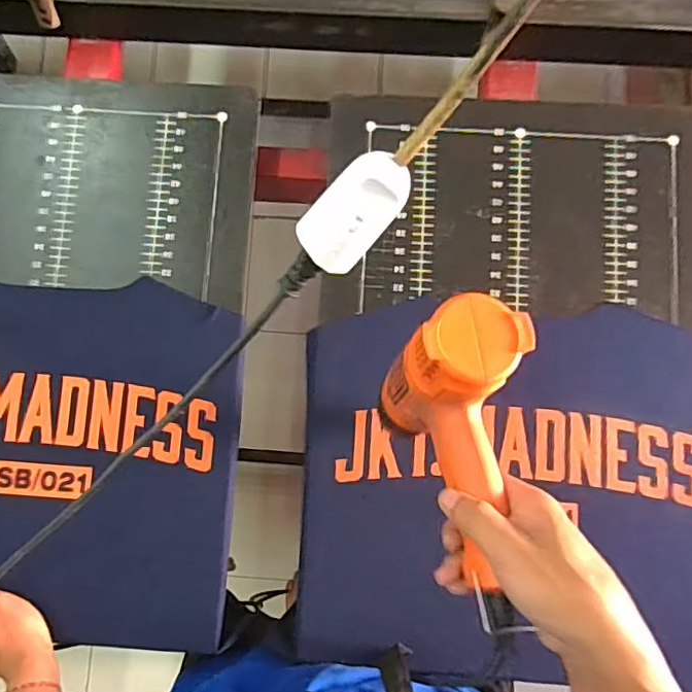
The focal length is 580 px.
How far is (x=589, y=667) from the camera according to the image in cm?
32.4

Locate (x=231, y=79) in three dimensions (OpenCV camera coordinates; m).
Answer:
(-0.333, -0.722, 1.718)

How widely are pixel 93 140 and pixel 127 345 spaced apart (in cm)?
23.6

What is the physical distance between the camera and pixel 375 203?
1.127ft

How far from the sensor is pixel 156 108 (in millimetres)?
677

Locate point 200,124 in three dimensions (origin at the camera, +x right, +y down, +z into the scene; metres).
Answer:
(-0.165, -0.238, 0.667)

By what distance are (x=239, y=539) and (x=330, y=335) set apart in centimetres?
93.1

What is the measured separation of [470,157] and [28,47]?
1578 mm

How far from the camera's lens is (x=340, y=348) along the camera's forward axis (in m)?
0.617

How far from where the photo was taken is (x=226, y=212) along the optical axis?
0.643 meters

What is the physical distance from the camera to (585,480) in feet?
1.992

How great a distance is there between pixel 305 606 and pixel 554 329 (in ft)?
1.231

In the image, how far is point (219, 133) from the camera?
66.7 centimetres

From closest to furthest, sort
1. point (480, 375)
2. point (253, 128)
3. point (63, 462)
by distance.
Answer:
point (480, 375) < point (63, 462) < point (253, 128)

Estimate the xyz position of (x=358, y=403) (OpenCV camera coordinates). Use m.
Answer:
(0.010, 0.062, 0.602)

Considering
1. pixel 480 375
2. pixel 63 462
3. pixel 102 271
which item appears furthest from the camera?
pixel 102 271

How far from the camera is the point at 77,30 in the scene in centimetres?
68.3

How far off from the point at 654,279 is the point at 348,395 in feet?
1.127

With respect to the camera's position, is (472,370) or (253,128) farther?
(253,128)

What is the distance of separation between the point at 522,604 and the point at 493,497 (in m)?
0.067

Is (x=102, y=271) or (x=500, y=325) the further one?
(x=102, y=271)

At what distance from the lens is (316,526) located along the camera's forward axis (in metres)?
0.565

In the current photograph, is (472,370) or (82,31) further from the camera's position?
(82,31)
